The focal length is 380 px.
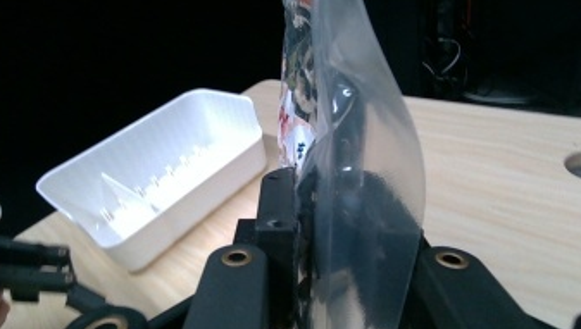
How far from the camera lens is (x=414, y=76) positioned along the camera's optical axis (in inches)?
55.64

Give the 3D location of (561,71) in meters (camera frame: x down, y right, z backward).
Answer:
(-0.325, 0.945, -1.321)

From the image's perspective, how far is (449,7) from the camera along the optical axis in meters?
1.609

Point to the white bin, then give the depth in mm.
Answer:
(159, 171), 518 mm

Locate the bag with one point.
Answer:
(342, 111)

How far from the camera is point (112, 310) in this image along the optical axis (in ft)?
0.194

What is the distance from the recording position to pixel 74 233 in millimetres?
475

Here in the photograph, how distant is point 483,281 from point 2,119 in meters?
1.110

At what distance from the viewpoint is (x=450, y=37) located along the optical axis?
5.419 feet

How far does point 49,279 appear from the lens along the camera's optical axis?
0.847 feet

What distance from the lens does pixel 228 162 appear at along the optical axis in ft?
1.405

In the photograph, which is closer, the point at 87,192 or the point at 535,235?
the point at 535,235

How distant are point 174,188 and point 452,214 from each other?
0.342 metres

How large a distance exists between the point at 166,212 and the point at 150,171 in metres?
0.143

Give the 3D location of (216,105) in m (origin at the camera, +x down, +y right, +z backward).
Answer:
(-0.082, -0.105, -0.528)

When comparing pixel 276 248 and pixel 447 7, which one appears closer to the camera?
pixel 276 248

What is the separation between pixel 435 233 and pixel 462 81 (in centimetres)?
157.8

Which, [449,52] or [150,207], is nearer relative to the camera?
[150,207]

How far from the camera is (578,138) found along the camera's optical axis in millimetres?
380
